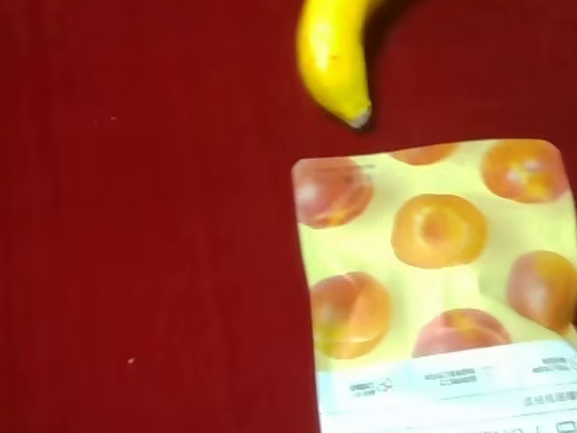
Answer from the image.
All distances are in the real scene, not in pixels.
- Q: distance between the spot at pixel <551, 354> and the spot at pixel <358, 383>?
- 86 millimetres
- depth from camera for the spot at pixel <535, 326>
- 396 millimetres
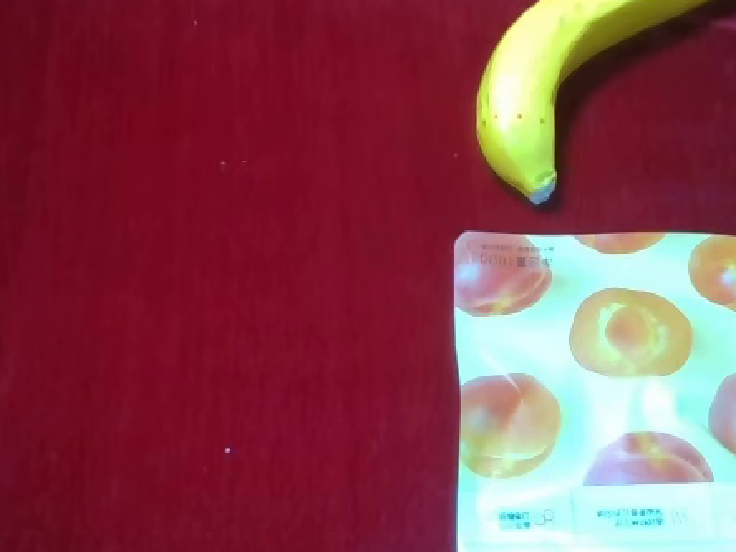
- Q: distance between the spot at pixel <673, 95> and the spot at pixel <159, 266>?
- 251 millimetres
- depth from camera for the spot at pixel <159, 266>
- 419 millimetres
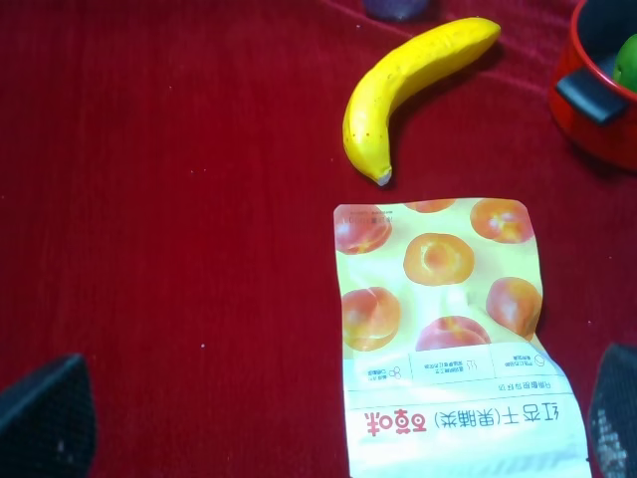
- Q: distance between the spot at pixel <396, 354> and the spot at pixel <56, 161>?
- 282 millimetres
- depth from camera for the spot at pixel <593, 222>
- 437 millimetres
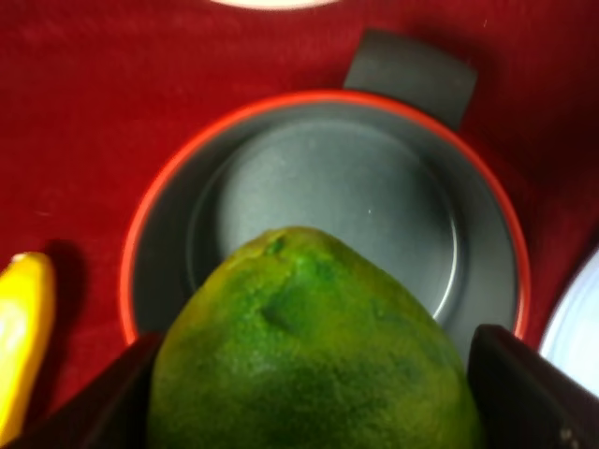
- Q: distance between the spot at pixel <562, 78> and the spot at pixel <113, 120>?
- 203 millimetres
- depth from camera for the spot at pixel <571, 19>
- 252 millimetres
